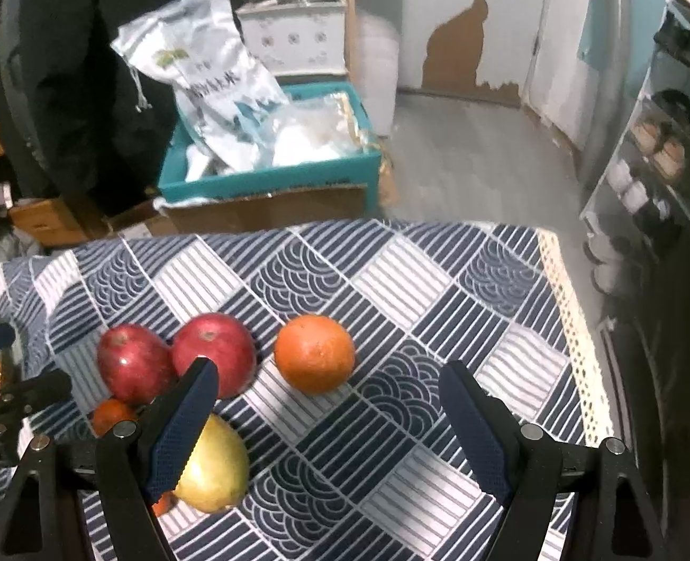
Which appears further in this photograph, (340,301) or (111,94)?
(111,94)

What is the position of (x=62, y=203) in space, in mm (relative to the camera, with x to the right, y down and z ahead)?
(-778, -214, 632)

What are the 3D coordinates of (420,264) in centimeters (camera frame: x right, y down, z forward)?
(7.5, -1.6, 31.9)

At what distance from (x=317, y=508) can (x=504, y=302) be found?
0.829 feet

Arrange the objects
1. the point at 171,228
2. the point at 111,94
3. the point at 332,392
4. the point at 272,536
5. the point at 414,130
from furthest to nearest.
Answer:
the point at 414,130
the point at 171,228
the point at 111,94
the point at 332,392
the point at 272,536

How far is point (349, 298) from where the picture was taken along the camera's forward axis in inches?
12.12

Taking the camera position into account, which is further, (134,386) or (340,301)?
(340,301)

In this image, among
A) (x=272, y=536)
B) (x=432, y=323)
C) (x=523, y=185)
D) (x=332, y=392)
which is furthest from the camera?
(x=523, y=185)

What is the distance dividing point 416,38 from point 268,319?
4.813ft

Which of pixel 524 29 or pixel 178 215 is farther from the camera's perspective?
pixel 524 29

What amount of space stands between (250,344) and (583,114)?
1.622 m

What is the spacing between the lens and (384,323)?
299 mm

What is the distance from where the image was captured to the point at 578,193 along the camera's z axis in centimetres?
101.8

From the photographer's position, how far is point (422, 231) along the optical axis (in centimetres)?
33.4

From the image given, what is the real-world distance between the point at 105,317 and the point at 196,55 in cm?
42.7

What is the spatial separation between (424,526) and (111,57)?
0.785 metres

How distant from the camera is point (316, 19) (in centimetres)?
48.9

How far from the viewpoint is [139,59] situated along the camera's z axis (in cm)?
33.3

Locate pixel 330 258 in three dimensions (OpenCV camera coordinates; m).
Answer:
(-0.014, -0.022, 0.321)

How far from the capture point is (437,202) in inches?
37.58

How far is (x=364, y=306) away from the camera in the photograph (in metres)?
0.305

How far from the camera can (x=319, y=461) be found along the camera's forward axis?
23.1 cm

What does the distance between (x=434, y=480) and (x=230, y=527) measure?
166 millimetres
